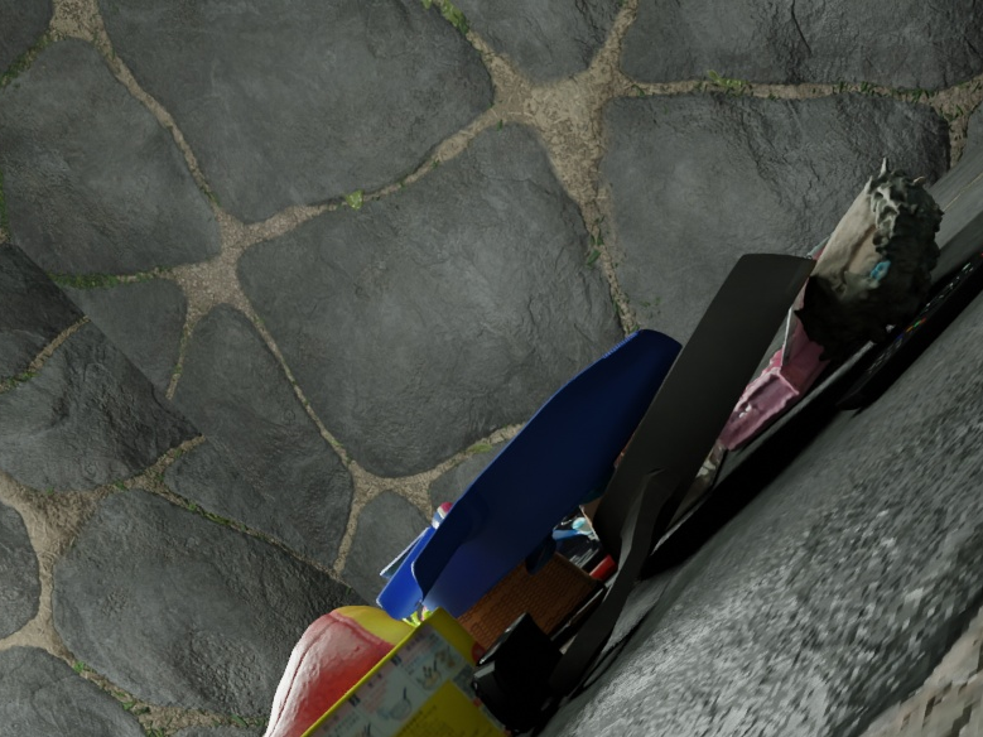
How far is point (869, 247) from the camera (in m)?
0.735
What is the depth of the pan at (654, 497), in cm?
67.6
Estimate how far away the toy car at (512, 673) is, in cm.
57.7
